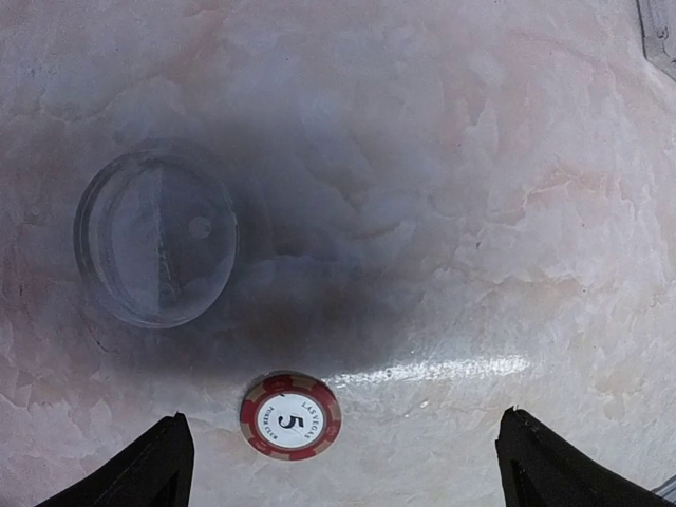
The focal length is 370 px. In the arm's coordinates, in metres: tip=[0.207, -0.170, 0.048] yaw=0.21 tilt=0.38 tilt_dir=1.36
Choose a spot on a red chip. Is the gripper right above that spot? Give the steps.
Red chip: at (289, 416)
Going straight down, the gripper lands at: (324, 375)
Offset right in the picture ≈ -0.015 m
Offset up in the picture ≈ -0.015 m
Picture right, in the arm's axes = (cos(yaw), sin(yaw)) = (cos(0.21), sin(0.21)) = (0.978, 0.208)
Picture up, in the arm's axes = (-sin(yaw), cos(yaw)) = (-0.208, 0.978)
Move = offset right × picture right + offset up × picture up = -0.015 × (0.978, 0.208) + (-0.015) × (-0.208, 0.978) = (-0.012, -0.018) m
Goal = tip + move = (0.207, -0.170) + (-0.012, -0.018) = (0.195, -0.188) m
Distance to move = √((-0.012)² + (-0.018)²) = 0.022 m
Lined up (within 0.02 m)? 0.022 ≥ 0.02, so no
